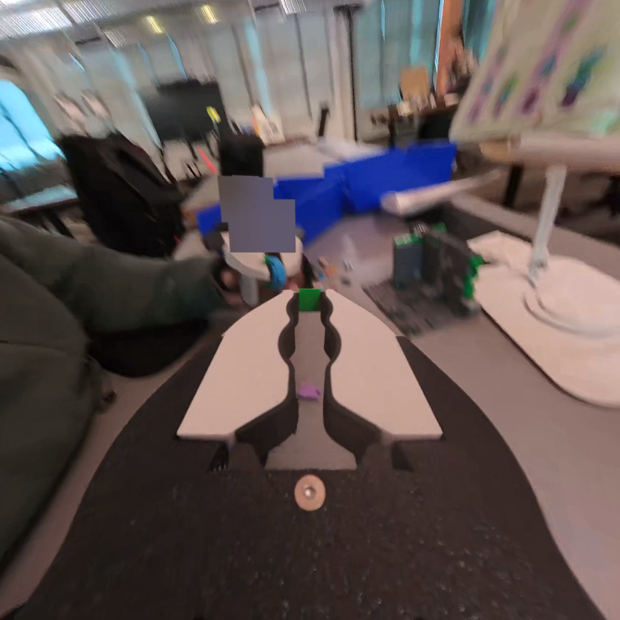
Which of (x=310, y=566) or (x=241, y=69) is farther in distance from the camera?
(x=241, y=69)

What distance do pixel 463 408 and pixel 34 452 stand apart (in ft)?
1.069

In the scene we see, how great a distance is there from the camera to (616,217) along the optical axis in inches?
68.64

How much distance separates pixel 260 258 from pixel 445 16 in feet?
16.715

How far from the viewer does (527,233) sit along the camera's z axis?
1.502 ft

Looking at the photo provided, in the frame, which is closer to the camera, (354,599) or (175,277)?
(354,599)

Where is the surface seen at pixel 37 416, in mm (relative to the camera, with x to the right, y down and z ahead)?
(-244, 95, 233)

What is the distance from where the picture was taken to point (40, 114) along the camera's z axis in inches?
182.93

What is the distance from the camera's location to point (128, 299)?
0.366 metres

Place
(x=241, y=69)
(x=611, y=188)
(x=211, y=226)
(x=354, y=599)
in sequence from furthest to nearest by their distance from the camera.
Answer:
(x=241, y=69) → (x=611, y=188) → (x=211, y=226) → (x=354, y=599)

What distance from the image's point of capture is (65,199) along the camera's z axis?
2518mm

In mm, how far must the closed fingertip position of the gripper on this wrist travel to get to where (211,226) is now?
523

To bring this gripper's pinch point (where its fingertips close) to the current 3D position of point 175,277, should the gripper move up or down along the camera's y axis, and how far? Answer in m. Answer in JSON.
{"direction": "up", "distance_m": 0.036}

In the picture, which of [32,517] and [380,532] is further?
[32,517]

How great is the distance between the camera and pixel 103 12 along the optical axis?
13.152ft

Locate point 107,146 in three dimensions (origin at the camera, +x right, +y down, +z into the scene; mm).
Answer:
(-913, -736, 1171)

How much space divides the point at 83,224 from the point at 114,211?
3.078 metres

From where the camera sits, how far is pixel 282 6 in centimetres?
441.0

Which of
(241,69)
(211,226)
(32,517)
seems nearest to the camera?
(32,517)

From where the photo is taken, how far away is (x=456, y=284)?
321 millimetres

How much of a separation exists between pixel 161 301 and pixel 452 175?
3.983m

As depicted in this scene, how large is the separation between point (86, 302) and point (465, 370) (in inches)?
19.40

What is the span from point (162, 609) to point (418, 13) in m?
7.248

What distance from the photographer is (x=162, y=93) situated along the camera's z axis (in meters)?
4.401

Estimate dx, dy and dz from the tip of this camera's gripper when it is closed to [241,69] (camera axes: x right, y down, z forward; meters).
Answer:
(-1.299, -4.513, 4.755)

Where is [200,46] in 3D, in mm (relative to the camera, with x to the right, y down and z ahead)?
(-1948, -4688, 4636)

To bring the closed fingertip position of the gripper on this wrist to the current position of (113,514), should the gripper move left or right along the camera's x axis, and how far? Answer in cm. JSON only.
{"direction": "left", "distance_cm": 3.8}
